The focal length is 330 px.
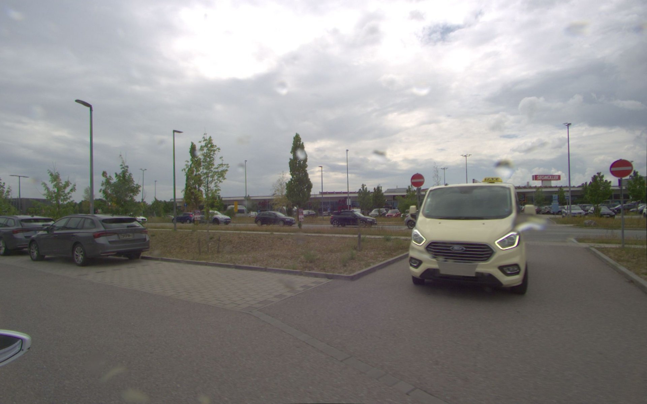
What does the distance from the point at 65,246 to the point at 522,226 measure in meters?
12.1

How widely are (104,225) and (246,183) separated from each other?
51587mm

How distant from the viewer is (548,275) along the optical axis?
727 centimetres

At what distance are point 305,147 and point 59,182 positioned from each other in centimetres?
1676

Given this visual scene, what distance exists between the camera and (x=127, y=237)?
392 inches

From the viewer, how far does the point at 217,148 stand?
16.2 meters

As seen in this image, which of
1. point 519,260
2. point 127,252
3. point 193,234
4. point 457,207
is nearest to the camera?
point 519,260

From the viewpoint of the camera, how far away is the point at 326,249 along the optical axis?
40.4 ft

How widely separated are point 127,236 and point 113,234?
38 centimetres

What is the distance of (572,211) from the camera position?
37.3 meters

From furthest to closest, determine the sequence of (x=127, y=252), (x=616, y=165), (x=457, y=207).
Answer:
(x=616, y=165) > (x=127, y=252) > (x=457, y=207)

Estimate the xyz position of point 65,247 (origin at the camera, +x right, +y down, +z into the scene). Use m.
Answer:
(-7.91, 1.17, 10.11)

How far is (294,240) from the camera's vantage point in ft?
55.5

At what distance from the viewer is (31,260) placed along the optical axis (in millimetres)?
10658

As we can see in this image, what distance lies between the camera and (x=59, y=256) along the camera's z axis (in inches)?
463

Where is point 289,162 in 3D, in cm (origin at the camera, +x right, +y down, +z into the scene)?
(-248, -316, 2372)

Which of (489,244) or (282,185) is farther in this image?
(282,185)

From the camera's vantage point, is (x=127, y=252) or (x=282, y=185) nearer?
(x=127, y=252)

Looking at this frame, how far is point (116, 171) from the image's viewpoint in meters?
20.0

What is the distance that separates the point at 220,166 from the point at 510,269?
13763 millimetres

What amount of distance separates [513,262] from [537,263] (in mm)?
4671

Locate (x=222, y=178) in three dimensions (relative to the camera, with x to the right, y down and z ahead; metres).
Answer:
(-5.21, -1.49, 17.05)

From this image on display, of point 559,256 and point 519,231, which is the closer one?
point 519,231
